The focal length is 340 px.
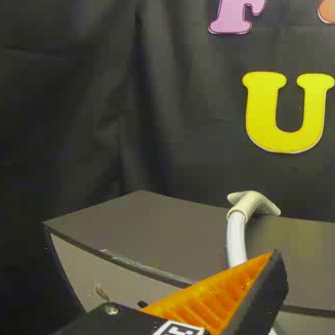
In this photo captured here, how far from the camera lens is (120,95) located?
4.189 ft

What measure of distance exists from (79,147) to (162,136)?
1.033 feet

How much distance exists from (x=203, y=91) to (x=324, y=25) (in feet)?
1.646

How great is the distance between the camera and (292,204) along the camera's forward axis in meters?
1.054

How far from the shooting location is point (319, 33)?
968 millimetres

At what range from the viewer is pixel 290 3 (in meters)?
1.004

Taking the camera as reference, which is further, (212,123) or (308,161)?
(212,123)

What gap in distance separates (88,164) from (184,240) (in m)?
0.748

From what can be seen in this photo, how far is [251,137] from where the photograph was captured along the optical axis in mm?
1102

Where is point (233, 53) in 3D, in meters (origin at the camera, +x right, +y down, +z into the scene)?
(0.211, -0.452, 1.111)

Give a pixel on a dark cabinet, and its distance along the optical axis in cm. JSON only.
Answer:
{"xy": [182, 239], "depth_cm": 54.9}

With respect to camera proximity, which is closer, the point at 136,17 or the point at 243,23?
the point at 243,23

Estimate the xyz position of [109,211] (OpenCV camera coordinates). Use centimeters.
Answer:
(-12.5, 10.0, 67.8)

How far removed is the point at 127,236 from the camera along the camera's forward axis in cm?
56.0

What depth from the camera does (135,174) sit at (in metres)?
1.274

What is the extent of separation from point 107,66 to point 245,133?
1.951ft

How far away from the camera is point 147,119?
4.093 feet

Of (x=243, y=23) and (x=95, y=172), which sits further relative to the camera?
(x=95, y=172)
